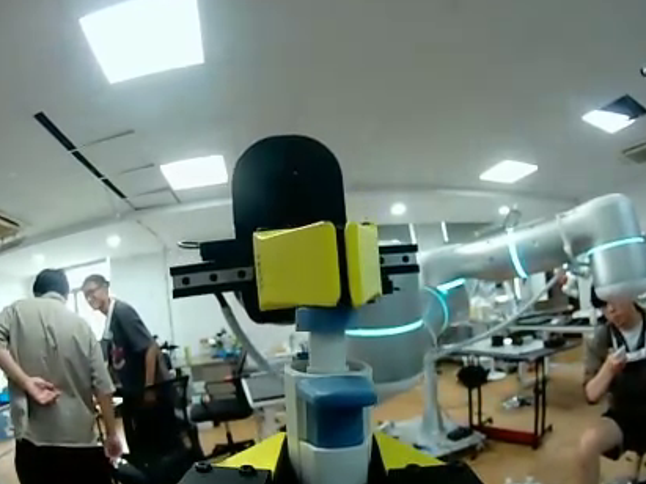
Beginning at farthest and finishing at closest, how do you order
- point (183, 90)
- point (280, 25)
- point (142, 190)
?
1. point (142, 190)
2. point (183, 90)
3. point (280, 25)

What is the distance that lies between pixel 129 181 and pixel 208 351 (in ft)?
7.478

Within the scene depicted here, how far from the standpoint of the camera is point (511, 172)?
12.740 ft

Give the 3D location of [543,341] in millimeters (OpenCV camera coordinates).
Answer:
(1600, 643, 1958)

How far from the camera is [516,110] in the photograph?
2.467m

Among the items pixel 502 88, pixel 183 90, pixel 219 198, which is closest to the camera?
pixel 183 90

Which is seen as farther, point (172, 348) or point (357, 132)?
point (172, 348)

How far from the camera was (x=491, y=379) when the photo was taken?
368.8 centimetres

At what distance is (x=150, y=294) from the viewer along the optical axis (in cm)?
481.3

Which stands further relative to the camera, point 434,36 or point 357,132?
point 357,132

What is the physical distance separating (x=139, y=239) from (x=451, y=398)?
4.619m

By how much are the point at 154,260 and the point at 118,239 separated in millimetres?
948

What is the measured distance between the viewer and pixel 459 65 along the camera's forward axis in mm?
1963

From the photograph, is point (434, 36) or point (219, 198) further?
point (219, 198)

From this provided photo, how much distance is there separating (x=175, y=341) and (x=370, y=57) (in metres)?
4.659

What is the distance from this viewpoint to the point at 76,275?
4.654 m

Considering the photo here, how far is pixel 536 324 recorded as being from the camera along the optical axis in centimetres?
299.7

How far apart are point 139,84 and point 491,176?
13.422 ft

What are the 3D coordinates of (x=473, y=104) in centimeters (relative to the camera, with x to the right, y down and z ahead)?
(123.2, -121.7, 245.0)

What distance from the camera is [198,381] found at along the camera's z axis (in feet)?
11.355

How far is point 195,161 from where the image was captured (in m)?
2.818

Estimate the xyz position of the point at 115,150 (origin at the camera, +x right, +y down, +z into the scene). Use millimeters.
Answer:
(-1654, -833, 2272)

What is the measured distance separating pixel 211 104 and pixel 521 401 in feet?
12.431
